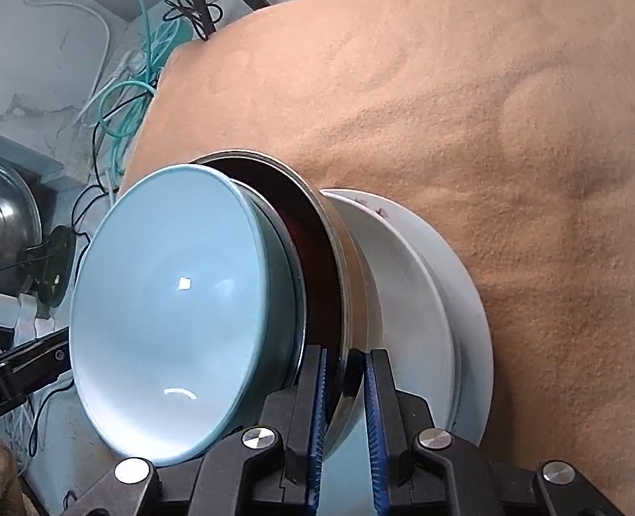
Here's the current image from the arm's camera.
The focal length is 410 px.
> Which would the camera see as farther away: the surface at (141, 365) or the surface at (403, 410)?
The surface at (141, 365)
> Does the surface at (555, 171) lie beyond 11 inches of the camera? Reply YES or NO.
NO
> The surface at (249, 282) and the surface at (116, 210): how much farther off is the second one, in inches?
Approximately 1.1 inches
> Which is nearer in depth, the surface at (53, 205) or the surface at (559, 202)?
The surface at (559, 202)
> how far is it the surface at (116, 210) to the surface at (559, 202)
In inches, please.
Approximately 8.4 inches
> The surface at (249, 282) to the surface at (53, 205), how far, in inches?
Approximately 28.2 inches
